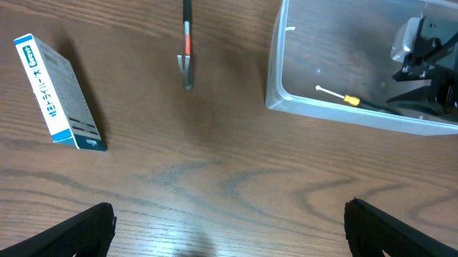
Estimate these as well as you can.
Input: if the hand moves 200 millimetres straight ahead, does it still fall short of the blue-and-white box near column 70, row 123
Return JSON.
Output: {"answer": false}
Input: Would you need to slide right to line up with the blue-and-white box? Return JSON.
Output: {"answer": false}
